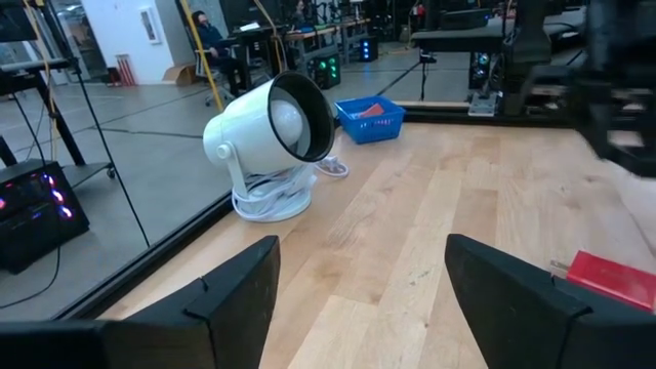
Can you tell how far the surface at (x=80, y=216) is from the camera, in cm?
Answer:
209.3 centimetres
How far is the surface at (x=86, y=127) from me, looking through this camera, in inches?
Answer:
146.3 inches
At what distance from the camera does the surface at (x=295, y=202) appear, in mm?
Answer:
459 millimetres
